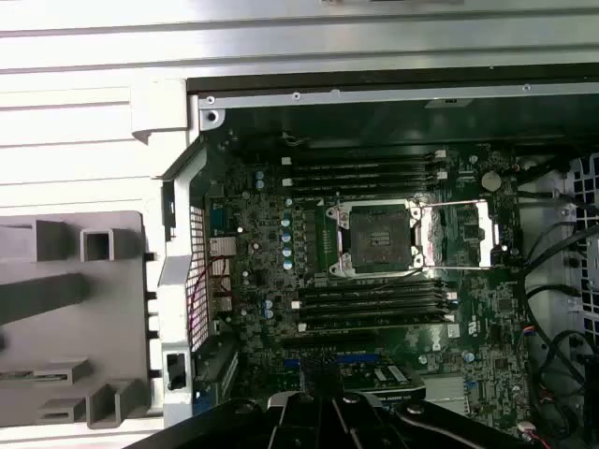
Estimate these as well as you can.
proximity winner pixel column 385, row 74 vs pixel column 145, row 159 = pixel column 385, row 74
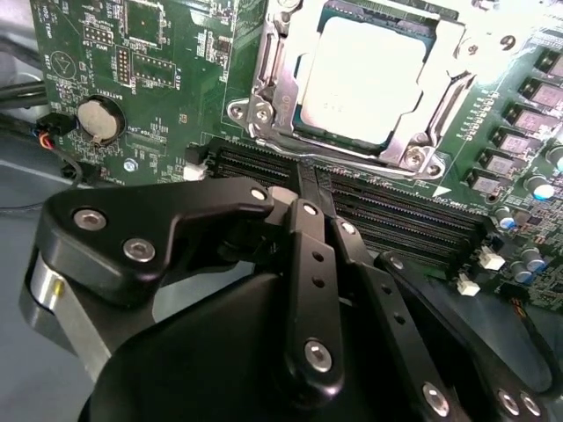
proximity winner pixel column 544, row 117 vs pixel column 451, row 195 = pixel column 544, row 117
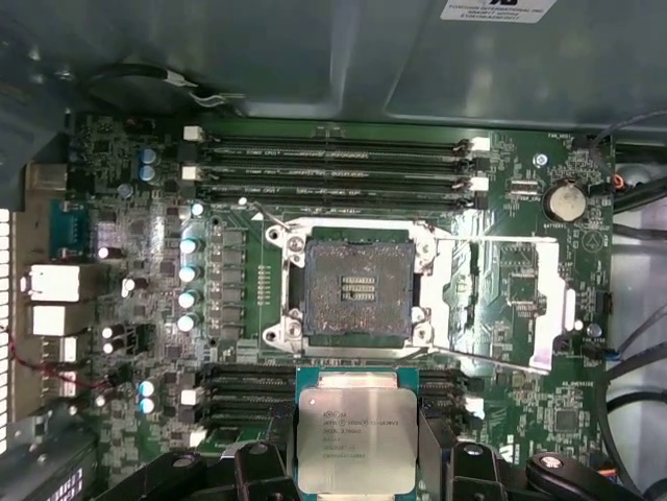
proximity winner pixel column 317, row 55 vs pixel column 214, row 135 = pixel column 317, row 55
